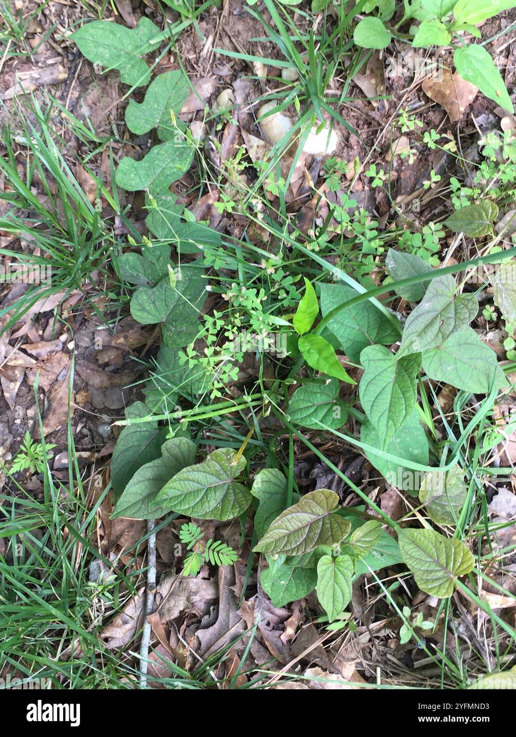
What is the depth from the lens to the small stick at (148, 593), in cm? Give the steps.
Edges: (153, 520), (144, 688)
Physical size parallel to the image plane ~ 12.8 cm
Size in the image = sqrt((153 - 144)**2 + (688 - 520)**2) = 168 px
Focal length ~ 590 px
Depth = focal length * physical size / size in the image = 590 * 12.8 / 168 = 45.0 cm
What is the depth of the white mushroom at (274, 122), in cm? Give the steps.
Edges: (260, 108), (284, 137)
Physical size parallel to the image plane ~ 3.0 cm
Size in the image = sqrt((284 - 260)**2 + (137 - 108)**2) = 38 px
Depth = focal length * physical size / size in the image = 590 * 3.0 / 38 = 46.6 cm
